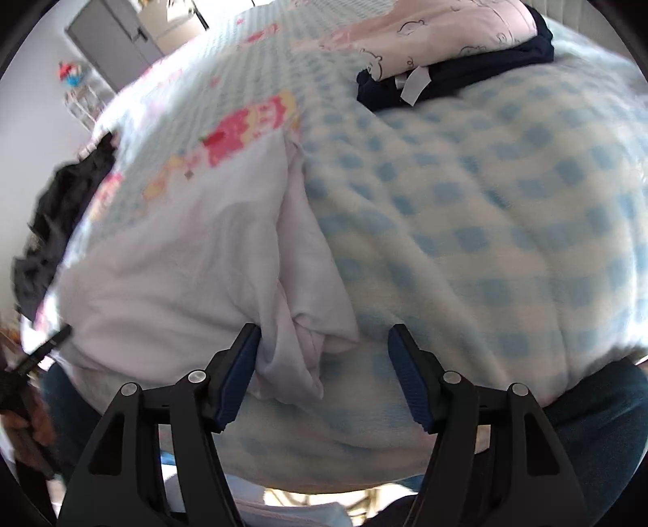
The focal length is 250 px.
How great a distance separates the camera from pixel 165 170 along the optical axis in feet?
0.862

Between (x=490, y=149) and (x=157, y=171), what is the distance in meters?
0.373

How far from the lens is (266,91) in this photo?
0.271m

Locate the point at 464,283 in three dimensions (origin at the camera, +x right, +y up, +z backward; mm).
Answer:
(72, -9, -111)

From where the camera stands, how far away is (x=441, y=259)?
119 mm

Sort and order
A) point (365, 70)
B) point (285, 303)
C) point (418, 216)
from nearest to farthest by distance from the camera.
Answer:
point (285, 303) → point (418, 216) → point (365, 70)

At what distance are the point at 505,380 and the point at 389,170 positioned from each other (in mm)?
145

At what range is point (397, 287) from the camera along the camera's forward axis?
12.0 cm

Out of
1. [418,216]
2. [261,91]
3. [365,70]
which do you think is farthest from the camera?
[261,91]

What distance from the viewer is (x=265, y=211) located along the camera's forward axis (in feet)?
0.392

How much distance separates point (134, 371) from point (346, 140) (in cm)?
23.5

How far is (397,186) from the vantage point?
0.478 ft

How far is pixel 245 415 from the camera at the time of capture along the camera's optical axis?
124mm

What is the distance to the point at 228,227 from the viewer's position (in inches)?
4.95

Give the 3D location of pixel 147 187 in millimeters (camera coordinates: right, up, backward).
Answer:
(-234, 104, -261)

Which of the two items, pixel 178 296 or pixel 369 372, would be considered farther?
pixel 178 296

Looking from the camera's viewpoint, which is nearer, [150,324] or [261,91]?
[150,324]

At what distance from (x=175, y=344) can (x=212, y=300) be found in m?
0.042

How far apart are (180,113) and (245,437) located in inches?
20.17

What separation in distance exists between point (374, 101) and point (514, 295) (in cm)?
19.3

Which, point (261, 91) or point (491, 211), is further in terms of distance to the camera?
point (261, 91)

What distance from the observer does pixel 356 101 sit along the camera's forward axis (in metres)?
0.198

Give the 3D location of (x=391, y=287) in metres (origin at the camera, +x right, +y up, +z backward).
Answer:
(0.035, -0.011, -0.122)
